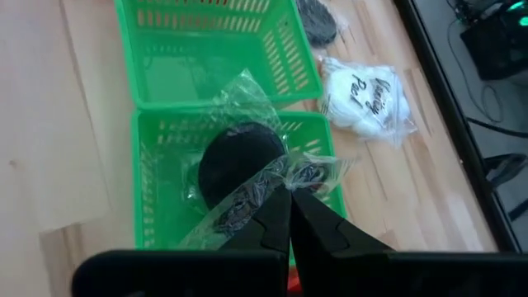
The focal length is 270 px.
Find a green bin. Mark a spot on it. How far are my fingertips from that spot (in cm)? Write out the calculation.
Where the fingertips would meet: at (290, 195), depth ~ 10.9 cm
Green bin: at (195, 40), depth ~ 25.9 cm
Forward = object depth - fingertip depth = 25.9 - 10.9 = 15.0 cm
Right of the fingertips ~ -7.8 cm
Down from the fingertips ~ -12.4 cm
Straight-line distance = sqrt(forward**2 + right**2 + down**2) = sqrt(15.0**2 + (-7.8)**2 + (-12.4)**2) = 21.0 cm
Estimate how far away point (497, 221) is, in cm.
37.8
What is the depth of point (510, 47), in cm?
211.2
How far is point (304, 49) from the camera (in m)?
0.243
